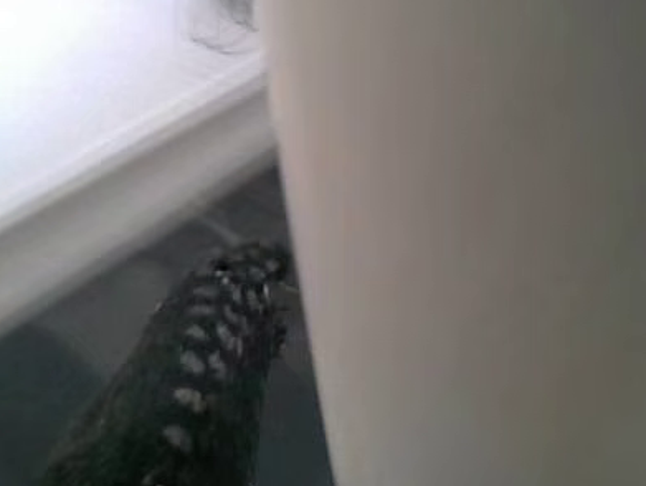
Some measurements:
What's the camera's distance to the surface at [195, 308]? Close to 7.6 cm.
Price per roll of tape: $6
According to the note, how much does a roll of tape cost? A roll of tape costs $6.
Based on this photo, what's the distance between the surface at [261, 313] and the spot at [549, 167]? They're about 4.5 cm apart.
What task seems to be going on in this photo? The task isn't clear, but a dark, spotted object is being held or moved close to a smooth, pale surface.
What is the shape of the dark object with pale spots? It is long and narrows toward its far end.
Between the spot at [549, 167] and the surface at [261, 313], which is at greater depth? The surface at [261, 313], by depth.
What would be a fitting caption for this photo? Dark spotted object beside a pale surface
